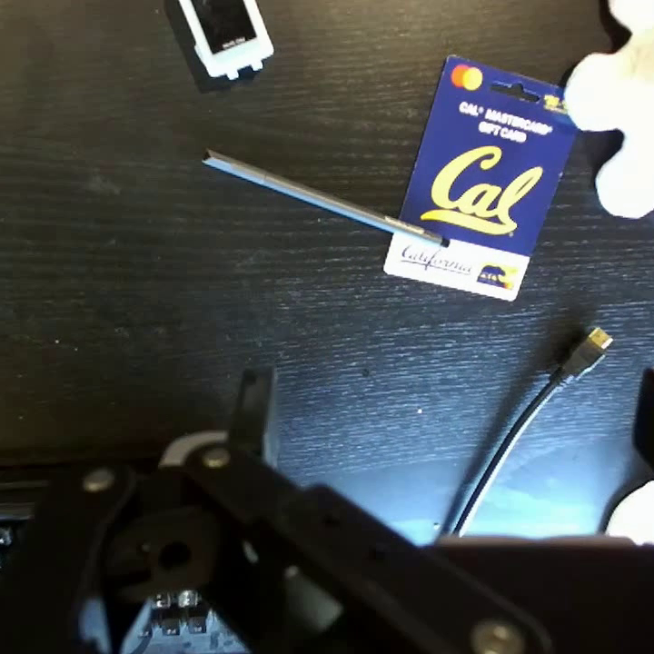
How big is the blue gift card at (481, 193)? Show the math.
Physical size ≈ 13.3 cm
Endpoints: (454, 287), (517, 75)
Size in the image = √((517 - 454)² + (287 - 75)²) = 221 px
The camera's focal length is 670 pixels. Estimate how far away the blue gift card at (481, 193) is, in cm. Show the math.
Depth = focal length × physical size / size in the image = 670 × 13.3 / 221 = 40.3 cm
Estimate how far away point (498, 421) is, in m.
0.490
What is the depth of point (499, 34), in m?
0.380
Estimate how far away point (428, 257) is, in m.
0.427
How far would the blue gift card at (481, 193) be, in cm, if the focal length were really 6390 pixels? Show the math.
Depth = focal length × physical size / size in the image = 6390 × 13.3 / 221 = 384.6 cm
